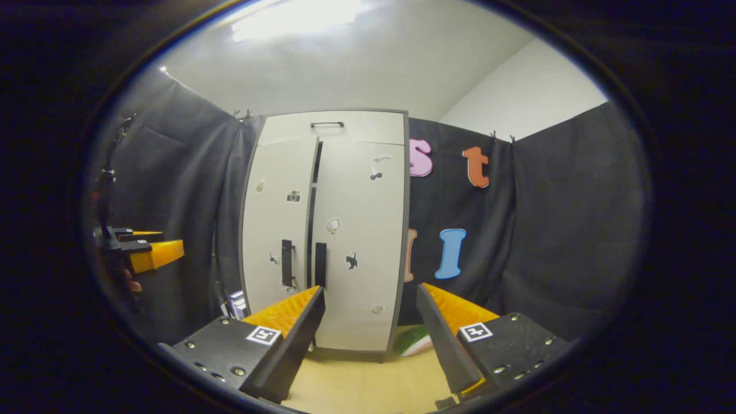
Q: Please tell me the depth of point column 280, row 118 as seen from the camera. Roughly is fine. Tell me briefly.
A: The estimated depth of point column 280, row 118 from the camera is 0.55 m.
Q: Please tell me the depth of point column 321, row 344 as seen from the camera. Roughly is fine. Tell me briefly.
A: The estimated depth of point column 321, row 344 from the camera is 0.47 m.
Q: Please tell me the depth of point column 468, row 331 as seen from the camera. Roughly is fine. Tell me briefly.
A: The estimated depth of point column 468, row 331 from the camera is 0.06 m.
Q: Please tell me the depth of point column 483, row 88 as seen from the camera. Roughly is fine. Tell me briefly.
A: The estimated depth of point column 483, row 88 from the camera is 1.25 m.
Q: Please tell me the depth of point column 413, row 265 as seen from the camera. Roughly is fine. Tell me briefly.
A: The estimated depth of point column 413, row 265 from the camera is 0.89 m.
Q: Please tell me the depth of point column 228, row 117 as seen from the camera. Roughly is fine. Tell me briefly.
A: The estimated depth of point column 228, row 117 from the camera is 0.73 m.
